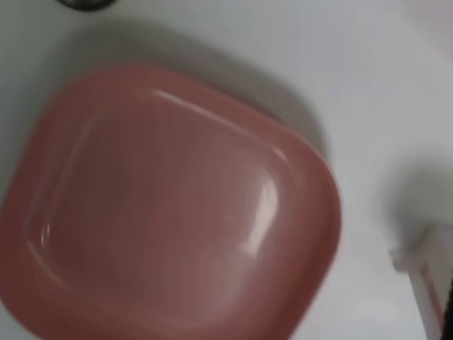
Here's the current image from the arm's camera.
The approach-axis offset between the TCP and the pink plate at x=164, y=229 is 16 cm.
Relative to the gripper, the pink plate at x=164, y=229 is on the left.
